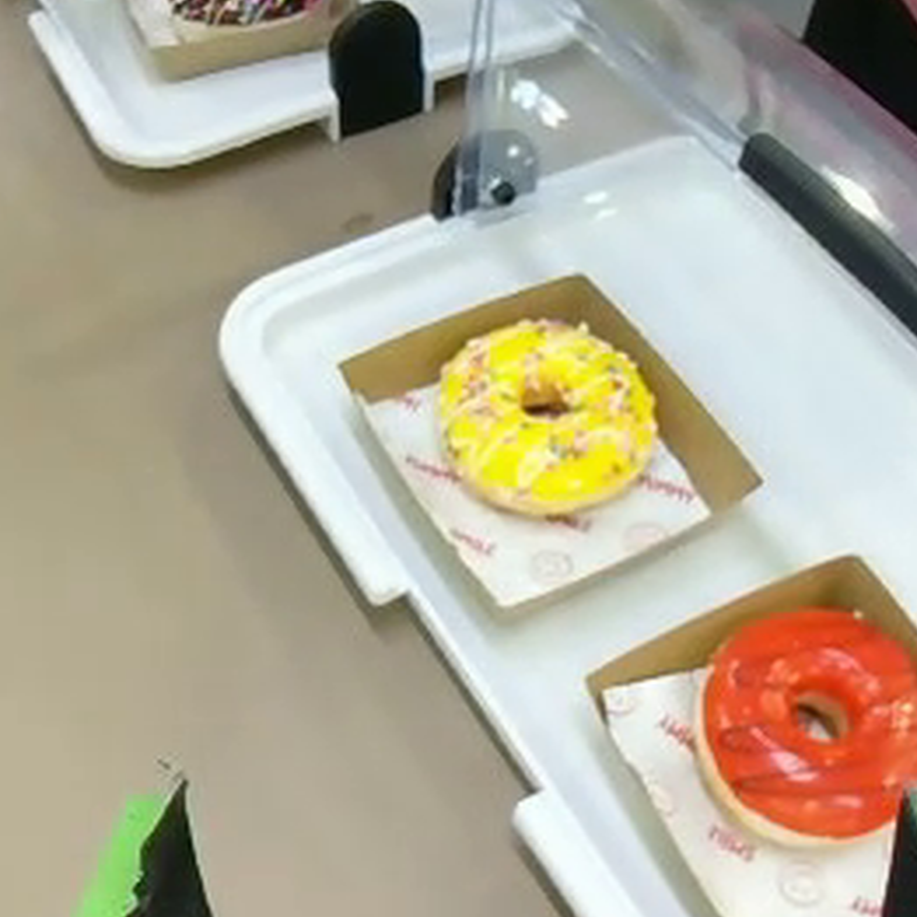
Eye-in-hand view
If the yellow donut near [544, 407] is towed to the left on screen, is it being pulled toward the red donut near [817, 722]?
no
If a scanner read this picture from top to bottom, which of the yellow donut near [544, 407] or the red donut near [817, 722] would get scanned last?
the red donut
